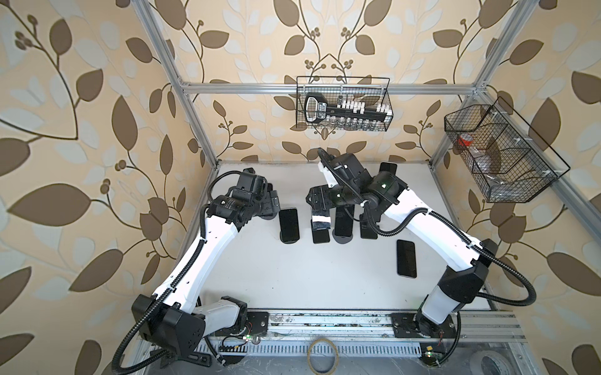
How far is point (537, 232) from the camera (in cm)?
69.6
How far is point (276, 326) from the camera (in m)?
0.77
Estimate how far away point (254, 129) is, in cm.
110.4
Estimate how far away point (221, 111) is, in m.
1.04
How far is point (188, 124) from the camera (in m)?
1.06
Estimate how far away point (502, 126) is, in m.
0.78
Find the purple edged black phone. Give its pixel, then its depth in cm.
(406, 262), 88.3 cm
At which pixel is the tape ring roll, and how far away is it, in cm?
(336, 351), 70.3 cm
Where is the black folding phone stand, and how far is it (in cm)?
(367, 232), 95.8 cm
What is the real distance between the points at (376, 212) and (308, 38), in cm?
67.8
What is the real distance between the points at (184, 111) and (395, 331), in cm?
116.9
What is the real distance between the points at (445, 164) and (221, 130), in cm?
114.1
